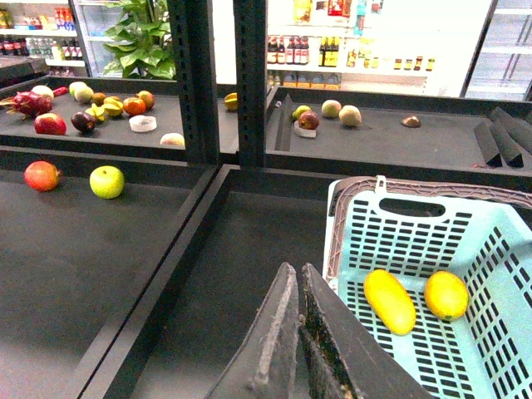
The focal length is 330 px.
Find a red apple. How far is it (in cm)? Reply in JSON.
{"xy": [42, 175], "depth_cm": 86.4}
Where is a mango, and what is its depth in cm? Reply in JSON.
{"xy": [389, 301], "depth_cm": 53.8}
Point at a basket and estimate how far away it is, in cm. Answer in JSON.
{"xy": [499, 248], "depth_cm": 50.6}
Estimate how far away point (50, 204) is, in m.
0.841
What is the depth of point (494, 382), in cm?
45.5
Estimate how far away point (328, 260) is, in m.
0.368
